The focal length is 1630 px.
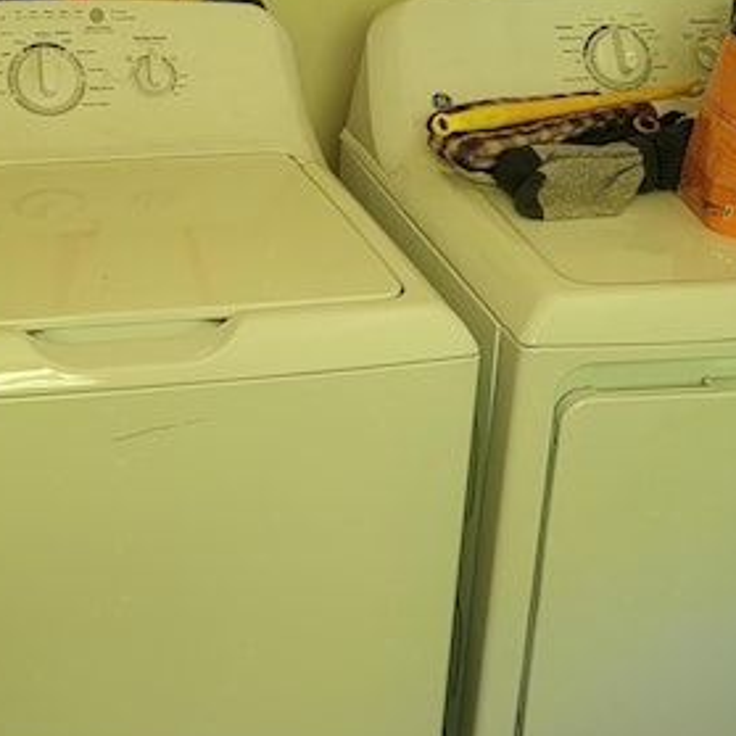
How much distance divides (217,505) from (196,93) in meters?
0.60

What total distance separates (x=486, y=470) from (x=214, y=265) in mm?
333

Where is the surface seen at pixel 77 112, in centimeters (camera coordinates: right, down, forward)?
(-32, -29, 179)

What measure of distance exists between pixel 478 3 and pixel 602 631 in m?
0.78

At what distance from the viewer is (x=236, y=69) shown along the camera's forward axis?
6.13ft

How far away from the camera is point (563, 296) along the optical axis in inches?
59.8

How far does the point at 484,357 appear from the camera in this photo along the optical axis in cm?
158

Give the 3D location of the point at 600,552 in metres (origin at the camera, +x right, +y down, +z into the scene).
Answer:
(0.23, 0.18, 1.62)

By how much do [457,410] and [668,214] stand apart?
1.30ft

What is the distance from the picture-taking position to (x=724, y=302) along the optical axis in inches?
61.7

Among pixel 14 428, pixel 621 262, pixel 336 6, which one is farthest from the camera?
pixel 336 6

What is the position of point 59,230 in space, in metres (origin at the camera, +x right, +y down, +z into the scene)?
(-0.30, -0.13, 1.58)

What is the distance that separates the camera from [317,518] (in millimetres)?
1484

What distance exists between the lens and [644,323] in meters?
1.54

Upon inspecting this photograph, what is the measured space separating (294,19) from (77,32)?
374 mm

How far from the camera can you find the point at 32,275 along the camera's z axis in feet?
4.80

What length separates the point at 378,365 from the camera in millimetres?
1450

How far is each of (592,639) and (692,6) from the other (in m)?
0.83

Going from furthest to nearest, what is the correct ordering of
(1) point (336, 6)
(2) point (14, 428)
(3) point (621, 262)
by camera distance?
(1) point (336, 6)
(3) point (621, 262)
(2) point (14, 428)

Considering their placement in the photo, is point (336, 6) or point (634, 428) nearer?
point (634, 428)

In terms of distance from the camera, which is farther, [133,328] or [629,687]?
[629,687]

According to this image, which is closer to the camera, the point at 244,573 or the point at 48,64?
the point at 244,573

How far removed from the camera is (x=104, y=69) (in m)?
1.81
